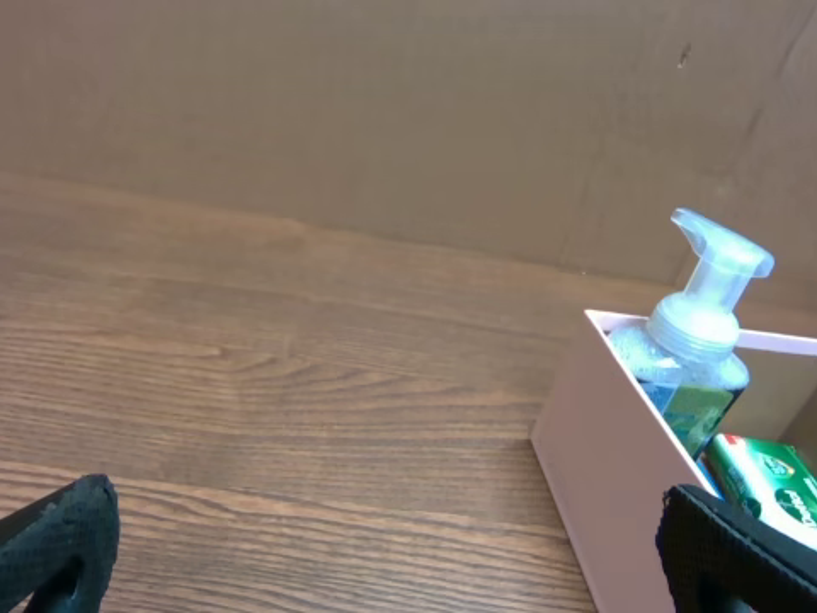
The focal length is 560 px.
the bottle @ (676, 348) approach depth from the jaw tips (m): 0.176
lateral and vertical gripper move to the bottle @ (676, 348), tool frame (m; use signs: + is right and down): [0.147, 0.071]
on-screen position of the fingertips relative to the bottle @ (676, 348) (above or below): below
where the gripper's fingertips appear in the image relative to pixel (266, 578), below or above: above
